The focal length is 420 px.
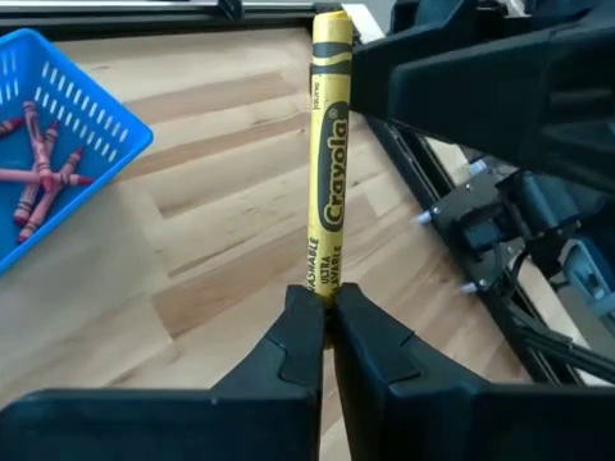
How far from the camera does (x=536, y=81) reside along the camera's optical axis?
0.100 m

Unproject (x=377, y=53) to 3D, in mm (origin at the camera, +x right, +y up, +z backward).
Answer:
(23, 59, -140)

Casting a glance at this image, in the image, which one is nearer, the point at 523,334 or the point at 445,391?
the point at 445,391

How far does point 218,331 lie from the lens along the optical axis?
0.331m

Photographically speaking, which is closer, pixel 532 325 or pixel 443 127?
pixel 443 127

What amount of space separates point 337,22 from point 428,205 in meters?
0.493

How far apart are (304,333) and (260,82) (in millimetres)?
449

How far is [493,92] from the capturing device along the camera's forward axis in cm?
9.9

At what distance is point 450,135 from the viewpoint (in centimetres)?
10.1

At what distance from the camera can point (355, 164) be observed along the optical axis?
1.702 feet

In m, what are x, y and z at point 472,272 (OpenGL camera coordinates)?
(0.209, -0.053, -0.536)

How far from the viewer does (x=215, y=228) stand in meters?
0.369

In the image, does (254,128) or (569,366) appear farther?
(569,366)

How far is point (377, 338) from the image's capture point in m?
0.075

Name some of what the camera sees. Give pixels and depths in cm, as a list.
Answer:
- yellow crayon (329,154): 9.3 cm
- blue basket (68,109): 30.9 cm

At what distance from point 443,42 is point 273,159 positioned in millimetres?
301

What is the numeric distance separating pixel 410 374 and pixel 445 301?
1.568 feet

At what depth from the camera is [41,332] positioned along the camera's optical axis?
26.1 centimetres
